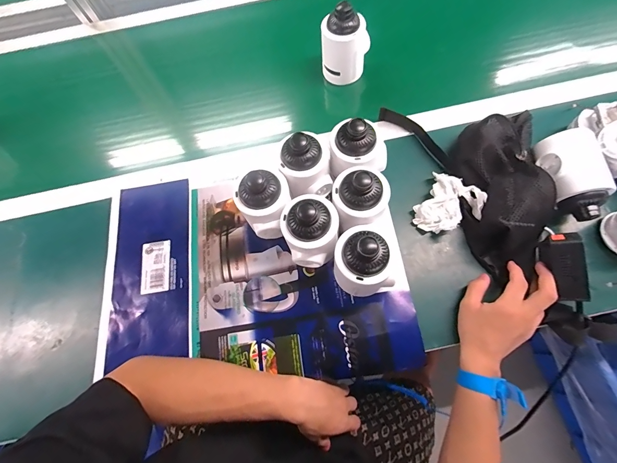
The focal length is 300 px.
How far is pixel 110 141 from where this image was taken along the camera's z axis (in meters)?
0.728

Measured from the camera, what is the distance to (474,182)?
0.429 meters

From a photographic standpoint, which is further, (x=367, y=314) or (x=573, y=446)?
(x=573, y=446)

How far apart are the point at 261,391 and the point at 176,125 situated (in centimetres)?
62.5

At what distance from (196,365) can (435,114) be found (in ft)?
1.799

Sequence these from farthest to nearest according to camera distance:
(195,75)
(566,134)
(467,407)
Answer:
(195,75) > (566,134) > (467,407)

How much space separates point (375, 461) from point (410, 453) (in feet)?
0.221

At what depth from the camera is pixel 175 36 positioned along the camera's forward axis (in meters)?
0.696

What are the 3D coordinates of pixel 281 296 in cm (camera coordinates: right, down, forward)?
(-3.9, 9.6, 44.3)

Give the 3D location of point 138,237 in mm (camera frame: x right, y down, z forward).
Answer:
(-280, 11, 501)

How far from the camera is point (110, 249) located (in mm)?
495

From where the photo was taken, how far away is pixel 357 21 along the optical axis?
0.489 meters

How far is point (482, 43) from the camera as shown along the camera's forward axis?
60.0 centimetres

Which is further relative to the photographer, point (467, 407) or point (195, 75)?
point (195, 75)

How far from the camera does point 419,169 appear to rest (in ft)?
1.615

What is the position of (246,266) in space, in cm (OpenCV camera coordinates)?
(-9.4, 5.4, 46.3)

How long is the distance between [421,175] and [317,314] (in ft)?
0.921

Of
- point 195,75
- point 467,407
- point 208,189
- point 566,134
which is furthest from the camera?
point 195,75

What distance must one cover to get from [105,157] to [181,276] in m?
0.484

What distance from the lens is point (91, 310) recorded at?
461mm

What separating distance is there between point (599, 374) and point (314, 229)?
0.836 meters

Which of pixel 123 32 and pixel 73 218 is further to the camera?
pixel 123 32

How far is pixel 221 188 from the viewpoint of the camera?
0.518 meters
